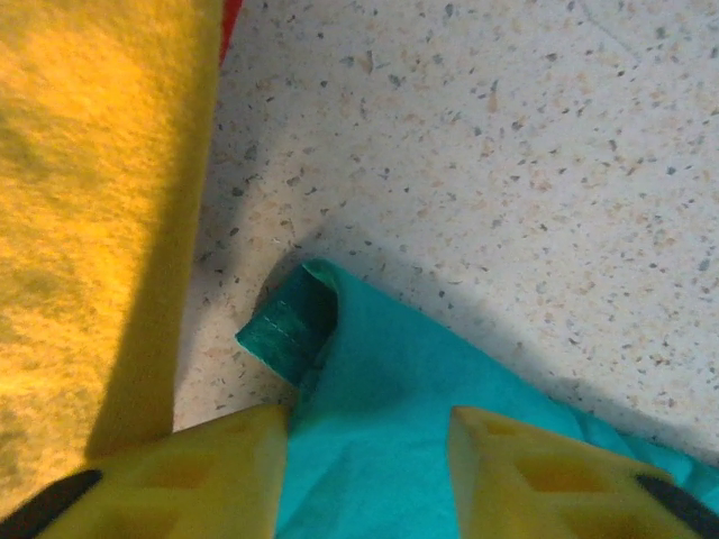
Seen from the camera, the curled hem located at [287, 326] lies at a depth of 5.0in.
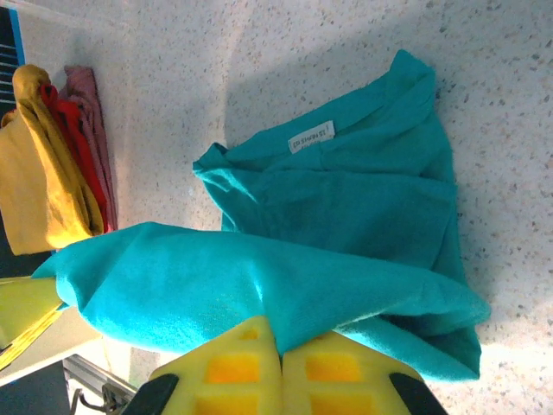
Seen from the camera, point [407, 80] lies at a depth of 7.9in.
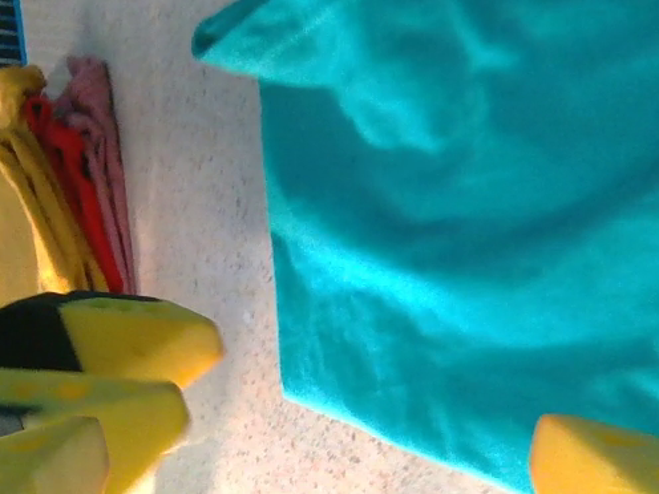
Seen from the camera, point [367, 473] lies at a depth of 10.0in.
